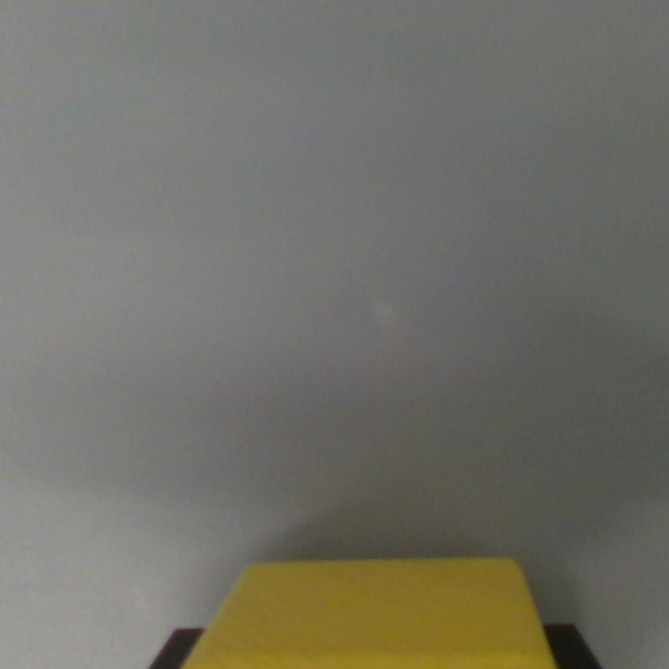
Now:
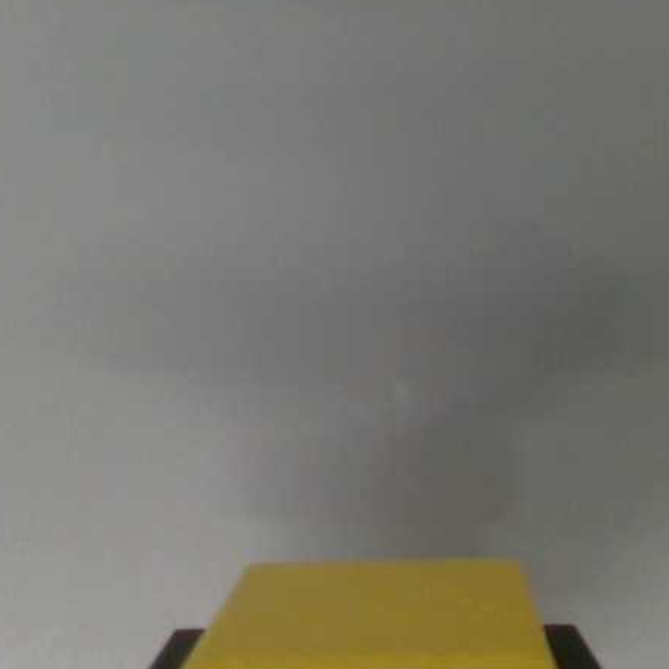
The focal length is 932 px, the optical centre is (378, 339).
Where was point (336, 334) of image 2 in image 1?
[307, 243]
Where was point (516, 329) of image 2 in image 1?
[529, 236]
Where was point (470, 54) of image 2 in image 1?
out of view
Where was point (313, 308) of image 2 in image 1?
[278, 211]
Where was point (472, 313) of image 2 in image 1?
[474, 216]
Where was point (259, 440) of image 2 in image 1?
[213, 374]
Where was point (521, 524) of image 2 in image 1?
[534, 476]
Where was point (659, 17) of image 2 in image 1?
out of view
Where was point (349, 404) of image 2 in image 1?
[324, 330]
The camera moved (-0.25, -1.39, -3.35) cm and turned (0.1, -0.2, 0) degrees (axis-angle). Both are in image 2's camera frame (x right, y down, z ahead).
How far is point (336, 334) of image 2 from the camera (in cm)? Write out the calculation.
Same point in image 1: (307, 243)
Lens distortion: small
With the camera's turn undone = (307, 243) rotated by (-0.1, 0.2, 0) degrees = (310, 245)
Disparity in y = 245 - 334 = -89 px
Pixels from centre = 245 - 339 = -94 px
Depth = (focal length × move down - pixels from centre × move ahead) / disparity = (932 × (-1.39) - (-94) × (-3.35)) / (-89) = (-1295.48 - 314.9) / (-89) = -1610.38 / (-89) = 18.1 cm
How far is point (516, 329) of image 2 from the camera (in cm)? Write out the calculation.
Same point in image 1: (529, 236)
Lens distortion: small
With the camera's turn undone = (529, 236) rotated by (-0.1, 0.2, 0) degrees = (532, 238)
Disparity in y = 238 - 329 = -91 px
Pixels from centre = 238 - 339 = -101 px
Depth = (focal length × move down - pixels from centre × move ahead) / disparity = (932 × (-1.39) - (-101) × (-3.35)) / (-91) = (-1295.48 - 338.35) / (-91) = -1633.83 / (-91) = 18.0 cm
